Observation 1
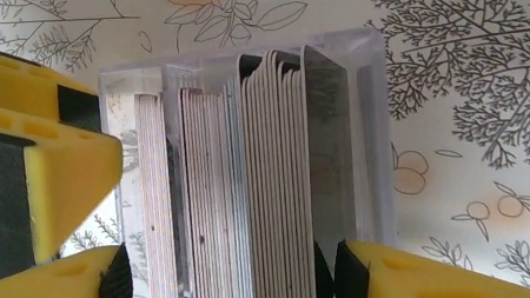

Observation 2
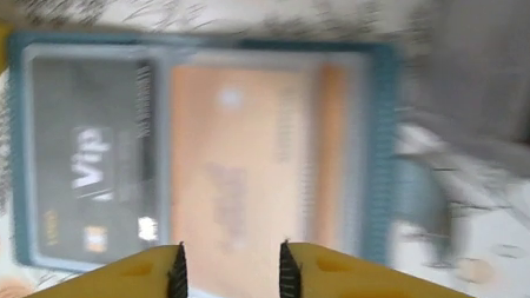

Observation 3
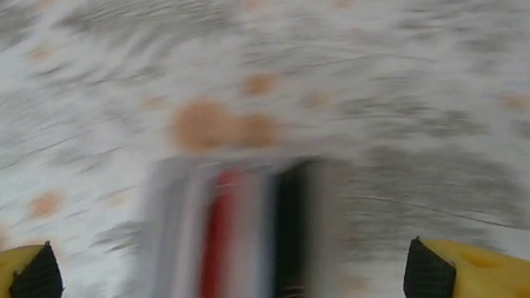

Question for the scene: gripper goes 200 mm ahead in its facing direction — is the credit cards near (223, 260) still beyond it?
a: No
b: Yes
a
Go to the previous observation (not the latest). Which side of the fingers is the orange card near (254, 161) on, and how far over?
Right 9 mm
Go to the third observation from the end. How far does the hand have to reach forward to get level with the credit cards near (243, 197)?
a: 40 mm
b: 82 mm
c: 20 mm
c
